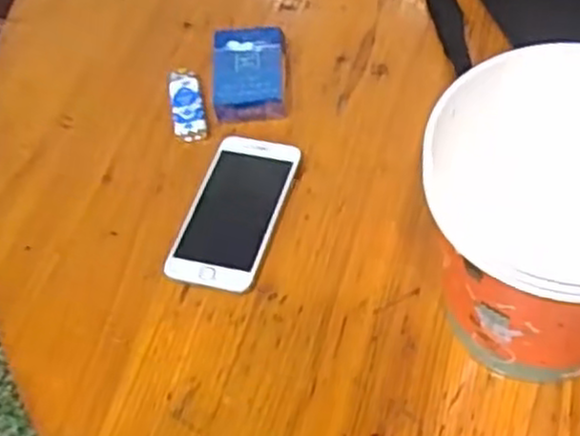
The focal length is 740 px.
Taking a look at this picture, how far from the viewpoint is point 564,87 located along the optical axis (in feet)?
1.338

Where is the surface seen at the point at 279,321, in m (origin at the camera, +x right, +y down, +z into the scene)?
(-0.006, 0.072, 0.512)

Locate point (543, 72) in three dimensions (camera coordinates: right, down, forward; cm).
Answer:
(14.3, -8.2, 41.4)

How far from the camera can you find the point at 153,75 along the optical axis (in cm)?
66.9

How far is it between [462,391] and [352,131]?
23.9 cm

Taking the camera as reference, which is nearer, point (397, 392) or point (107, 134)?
point (397, 392)

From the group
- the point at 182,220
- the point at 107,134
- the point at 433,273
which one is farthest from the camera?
the point at 107,134

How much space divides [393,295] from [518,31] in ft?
0.898

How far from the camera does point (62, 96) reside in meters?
0.659

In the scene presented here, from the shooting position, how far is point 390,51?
25.94 inches

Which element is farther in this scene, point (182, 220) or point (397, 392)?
point (182, 220)

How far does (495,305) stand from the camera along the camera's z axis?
39.7 centimetres

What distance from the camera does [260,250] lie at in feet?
1.781

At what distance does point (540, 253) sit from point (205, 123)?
0.332 m

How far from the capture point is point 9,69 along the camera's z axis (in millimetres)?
694

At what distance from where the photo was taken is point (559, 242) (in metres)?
0.368

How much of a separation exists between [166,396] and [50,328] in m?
0.097

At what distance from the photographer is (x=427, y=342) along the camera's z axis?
19.23 inches

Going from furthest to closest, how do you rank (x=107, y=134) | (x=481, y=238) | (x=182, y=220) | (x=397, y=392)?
1. (x=107, y=134)
2. (x=182, y=220)
3. (x=397, y=392)
4. (x=481, y=238)

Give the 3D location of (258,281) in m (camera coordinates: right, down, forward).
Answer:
(-0.021, 0.046, 0.530)

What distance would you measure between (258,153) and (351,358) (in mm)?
187

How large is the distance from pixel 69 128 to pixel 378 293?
0.292 meters
